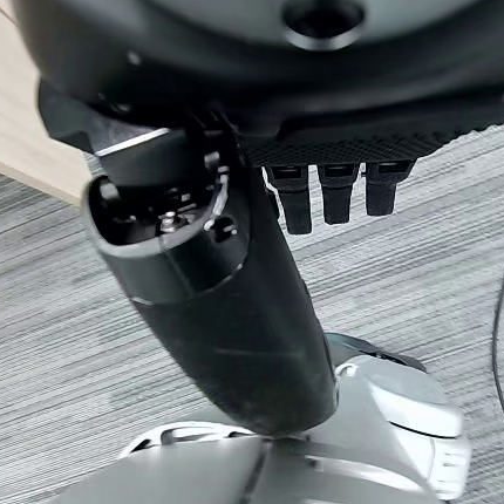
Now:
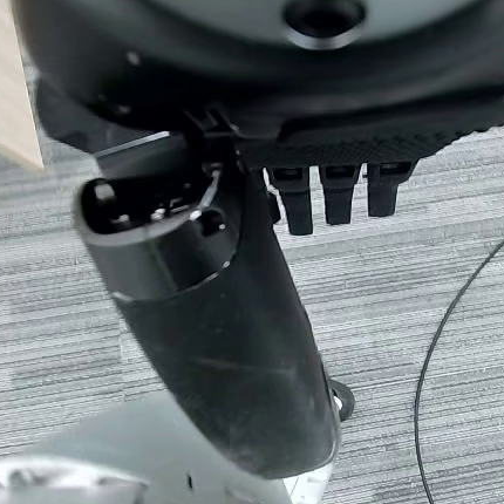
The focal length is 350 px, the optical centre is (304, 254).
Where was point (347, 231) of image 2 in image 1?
hidden
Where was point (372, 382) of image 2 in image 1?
[442, 352]
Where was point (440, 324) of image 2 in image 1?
[503, 280]
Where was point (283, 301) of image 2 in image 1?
on the gripper
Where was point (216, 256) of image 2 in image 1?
on the gripper
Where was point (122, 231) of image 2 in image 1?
on the gripper
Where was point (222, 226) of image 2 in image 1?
on the gripper
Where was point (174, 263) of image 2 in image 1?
on the gripper
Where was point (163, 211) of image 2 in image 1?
on the gripper
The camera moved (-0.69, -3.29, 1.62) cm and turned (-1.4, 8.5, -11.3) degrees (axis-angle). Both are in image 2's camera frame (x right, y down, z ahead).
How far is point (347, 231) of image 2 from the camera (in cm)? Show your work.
Match in image 1: hidden, so can't triangulate
Depth by eye ≈ 55.1 cm
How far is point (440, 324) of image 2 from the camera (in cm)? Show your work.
Match in image 1: (503, 280)
Lens distortion: small
With the camera's turn undone = (503, 280) rotated by (1.4, -8.5, 11.3) degrees = (432, 301)
Shift in y = 301 − 324 = -23 px
Pixels from centre = 301 − 254 = 47 px
Depth = (focal length × move down − pixels from centre × move ahead) / shift = (350 × (-3.29) − 47 × 1.62) / (-23) = (-1151.5 − 76.14) / (-23) = -1227.64 / (-23) = 53.4 cm
